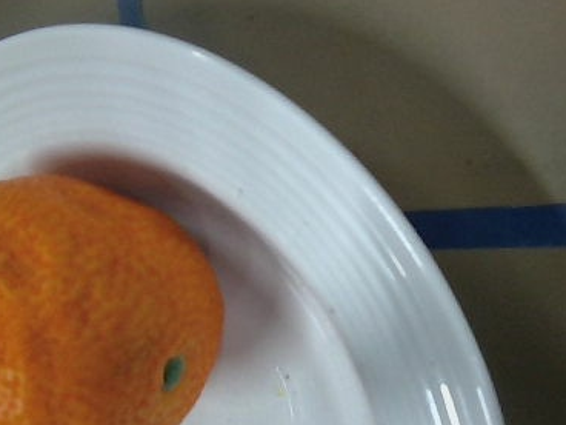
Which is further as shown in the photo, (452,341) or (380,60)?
(380,60)

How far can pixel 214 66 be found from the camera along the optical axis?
0.515ft

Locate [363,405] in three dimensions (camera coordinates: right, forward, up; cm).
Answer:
(1.9, 16.9, -4.6)

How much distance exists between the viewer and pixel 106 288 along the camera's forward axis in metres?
0.160

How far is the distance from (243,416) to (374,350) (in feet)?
0.219

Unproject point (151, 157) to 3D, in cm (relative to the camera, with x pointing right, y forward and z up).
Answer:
(-3.3, 18.3, 1.4)

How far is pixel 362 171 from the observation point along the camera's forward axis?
0.145 metres

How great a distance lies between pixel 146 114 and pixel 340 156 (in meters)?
0.056

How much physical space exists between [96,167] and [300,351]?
7.3 cm

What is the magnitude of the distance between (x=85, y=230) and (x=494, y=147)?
94mm

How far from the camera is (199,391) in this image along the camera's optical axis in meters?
0.185

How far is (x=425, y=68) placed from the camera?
0.164 m

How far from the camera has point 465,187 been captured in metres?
0.164

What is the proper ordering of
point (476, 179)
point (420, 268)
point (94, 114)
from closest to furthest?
point (420, 268) < point (476, 179) < point (94, 114)

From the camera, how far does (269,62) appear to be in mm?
188

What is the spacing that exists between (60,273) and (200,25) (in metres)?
0.080

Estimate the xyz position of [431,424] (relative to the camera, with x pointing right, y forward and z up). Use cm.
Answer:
(3.2, 15.3, -4.6)

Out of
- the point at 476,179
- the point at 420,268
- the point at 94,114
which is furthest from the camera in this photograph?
the point at 94,114

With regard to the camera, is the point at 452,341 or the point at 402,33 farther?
the point at 402,33

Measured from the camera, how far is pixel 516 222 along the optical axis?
159mm

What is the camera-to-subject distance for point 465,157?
163 millimetres

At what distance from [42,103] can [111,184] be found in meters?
0.027
